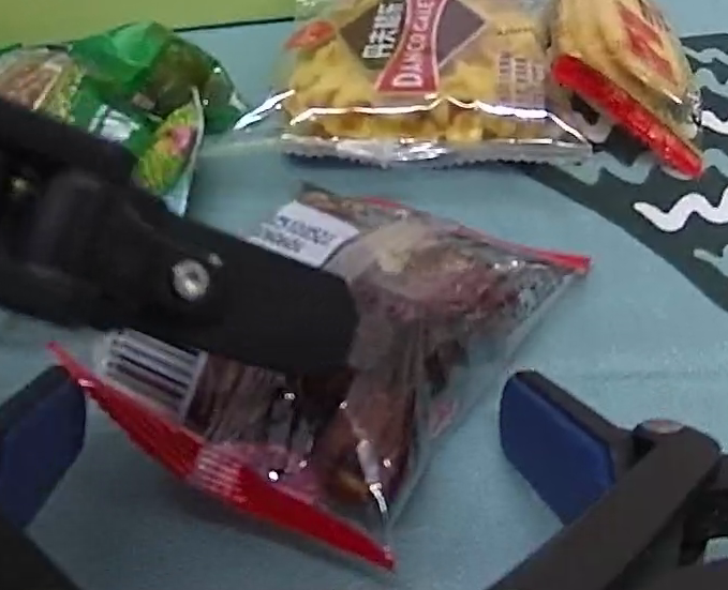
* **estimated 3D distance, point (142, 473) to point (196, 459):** 1.0 inches
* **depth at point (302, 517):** 5.6 inches
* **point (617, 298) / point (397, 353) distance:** 2.9 inches
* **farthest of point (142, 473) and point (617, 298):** point (617, 298)
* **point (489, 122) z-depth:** 8.6 inches
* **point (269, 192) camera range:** 9.4 inches
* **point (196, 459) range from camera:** 5.8 inches
